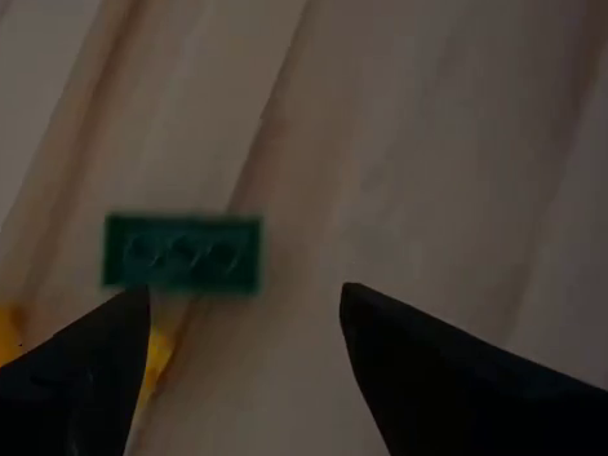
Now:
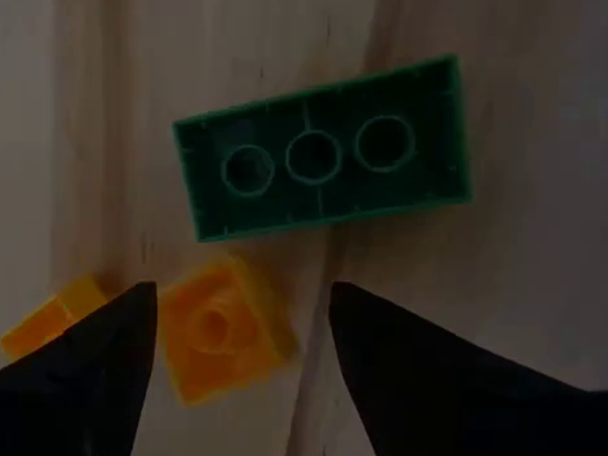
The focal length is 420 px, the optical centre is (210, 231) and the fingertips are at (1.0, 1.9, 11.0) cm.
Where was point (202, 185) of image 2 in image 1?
[113, 251]
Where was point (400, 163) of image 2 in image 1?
[229, 267]
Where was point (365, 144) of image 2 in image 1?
[213, 252]
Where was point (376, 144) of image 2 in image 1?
[218, 253]
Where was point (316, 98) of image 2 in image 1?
[189, 223]
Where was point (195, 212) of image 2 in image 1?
[104, 268]
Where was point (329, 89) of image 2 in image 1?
[197, 221]
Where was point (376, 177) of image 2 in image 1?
[214, 269]
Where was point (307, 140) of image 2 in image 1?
[181, 242]
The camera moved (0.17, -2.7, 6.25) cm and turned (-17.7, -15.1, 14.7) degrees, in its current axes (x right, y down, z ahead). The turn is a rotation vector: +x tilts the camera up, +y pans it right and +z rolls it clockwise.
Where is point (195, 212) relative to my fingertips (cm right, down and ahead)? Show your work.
Match in image 1: (104, 268)
Lens distortion: small
With the camera's turn undone = (104, 268) rotated by (17.7, 15.1, -14.7) degrees = (212, 150)
Shift in y = 150 - 212 = -62 px
Pixels from centre = 150 - 231 = -81 px
Depth = (focal length * move down - pixels from centre * move ahead) / shift = (420 * (-2.7) - (-81) * 6.25) / (-62) = (-1134 - (-506.25)) / (-62) = -627.75 / (-62) = 10.1 cm
Right of the camera = (x - centre x) * depth / focal length = (195 - 210) * 10.1 / 420 = -0.4 cm
Down from the camera = (y - centre y) * depth / focal length = (212 - 231) * 10.1 / 420 = -0.5 cm
Offset = (right, down, depth) - fingertips = (-0.4, -0.5, 10.1) - (1.0, 1.9, 11.0) = (-1.4, -2.4, -0.9) cm
If I closed now, would that point be between the fingertips? no
